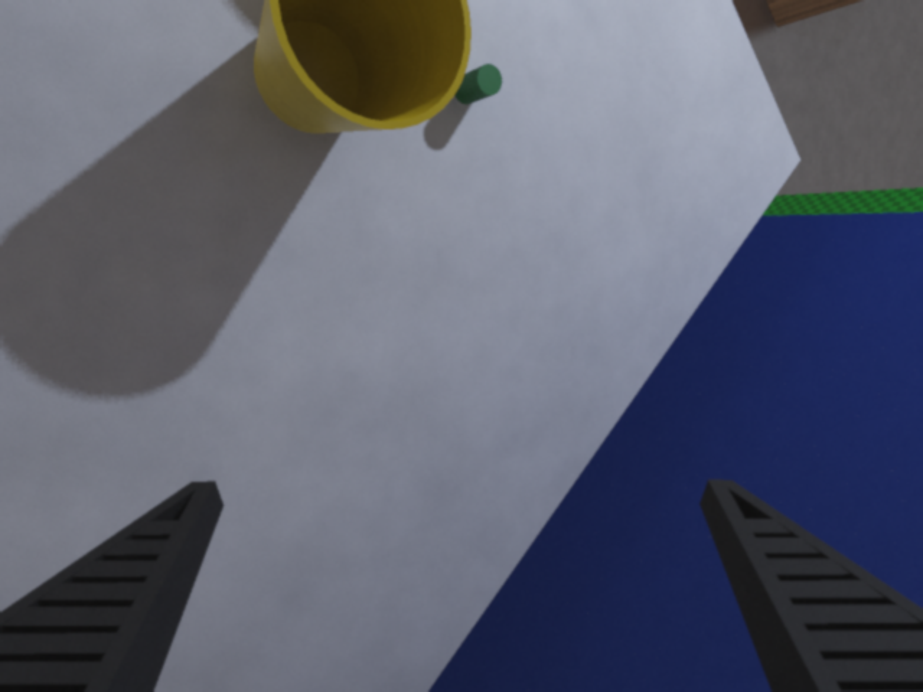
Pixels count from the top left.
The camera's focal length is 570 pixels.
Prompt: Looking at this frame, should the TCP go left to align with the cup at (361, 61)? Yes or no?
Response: yes

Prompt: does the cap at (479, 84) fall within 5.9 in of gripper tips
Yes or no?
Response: no

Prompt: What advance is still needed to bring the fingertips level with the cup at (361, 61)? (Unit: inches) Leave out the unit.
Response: 10.3

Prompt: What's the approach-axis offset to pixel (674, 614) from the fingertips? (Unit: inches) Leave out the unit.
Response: 6.2

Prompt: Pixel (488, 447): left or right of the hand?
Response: right

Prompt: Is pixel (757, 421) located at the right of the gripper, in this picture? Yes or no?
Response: yes

